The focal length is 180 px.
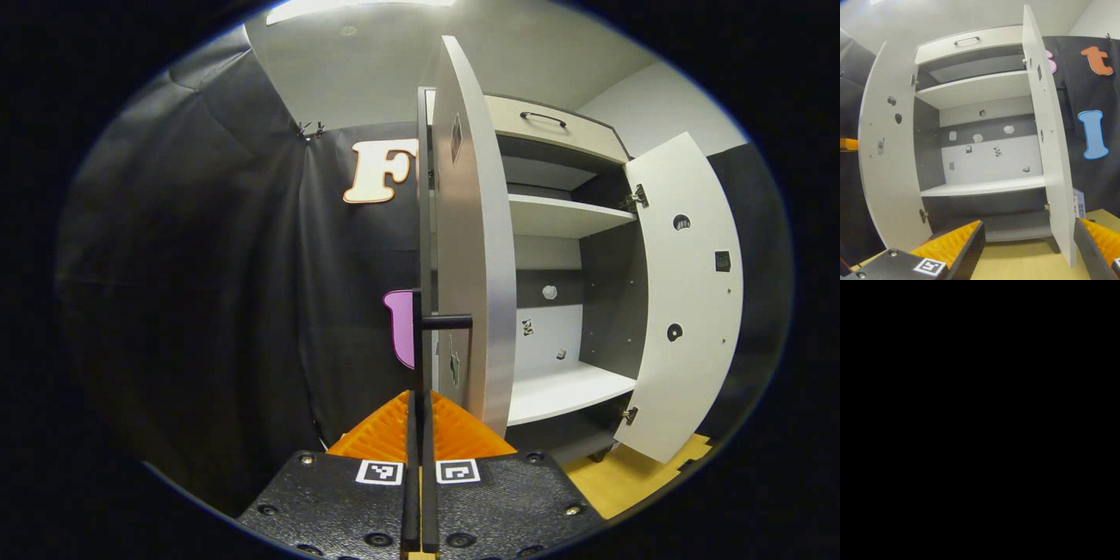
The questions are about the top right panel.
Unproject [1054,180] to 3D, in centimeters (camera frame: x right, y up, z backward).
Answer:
(18.0, -11.2, -37.7)

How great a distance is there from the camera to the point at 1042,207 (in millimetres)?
798

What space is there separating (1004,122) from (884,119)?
1.842 feet

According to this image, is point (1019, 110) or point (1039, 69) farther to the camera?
point (1019, 110)

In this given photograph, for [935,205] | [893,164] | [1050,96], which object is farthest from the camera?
[935,205]

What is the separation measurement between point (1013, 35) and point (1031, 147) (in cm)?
60.5

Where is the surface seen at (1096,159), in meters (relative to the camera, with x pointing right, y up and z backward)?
(0.633, -0.114, -0.780)

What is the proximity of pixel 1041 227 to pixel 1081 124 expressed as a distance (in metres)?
0.651

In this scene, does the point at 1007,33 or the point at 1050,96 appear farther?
the point at 1007,33

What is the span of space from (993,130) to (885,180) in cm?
56.3

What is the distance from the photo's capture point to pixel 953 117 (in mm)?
903

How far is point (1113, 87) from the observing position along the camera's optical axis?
791mm

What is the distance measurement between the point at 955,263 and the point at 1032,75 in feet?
1.883

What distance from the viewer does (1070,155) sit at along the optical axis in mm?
825

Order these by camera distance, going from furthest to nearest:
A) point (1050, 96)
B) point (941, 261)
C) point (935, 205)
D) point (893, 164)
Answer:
point (935, 205) > point (893, 164) > point (1050, 96) > point (941, 261)

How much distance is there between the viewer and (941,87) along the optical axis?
67.7 centimetres

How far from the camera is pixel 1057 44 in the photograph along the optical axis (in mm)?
903

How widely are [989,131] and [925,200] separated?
0.475 meters

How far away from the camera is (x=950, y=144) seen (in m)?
0.888

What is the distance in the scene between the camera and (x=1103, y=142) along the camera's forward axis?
2.538 ft

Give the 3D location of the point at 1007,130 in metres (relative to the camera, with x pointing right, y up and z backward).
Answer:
(0.137, 0.053, -0.836)

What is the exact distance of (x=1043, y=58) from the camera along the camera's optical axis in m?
0.335

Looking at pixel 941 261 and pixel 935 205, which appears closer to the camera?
pixel 941 261
